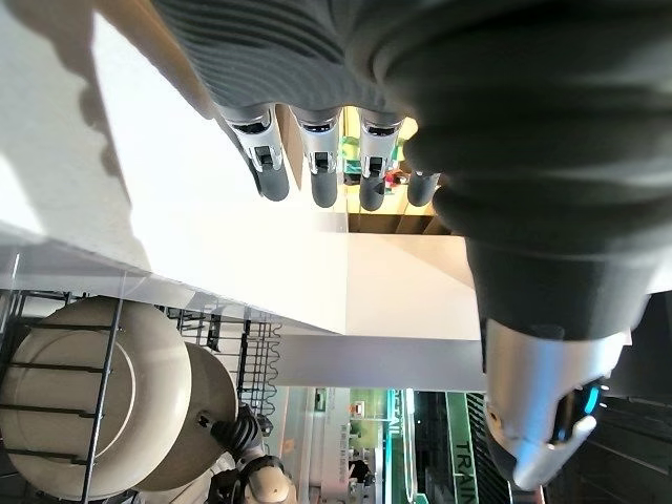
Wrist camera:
true distance point <252, 98> to point <139, 391> (cm)	30.8
camera range to point <141, 173> (cm)	8.0
Euclidean distance point <292, 62> to point <331, 53> (cm)	1.0
distance between point <118, 68> and point <17, 137> (cm)	3.1
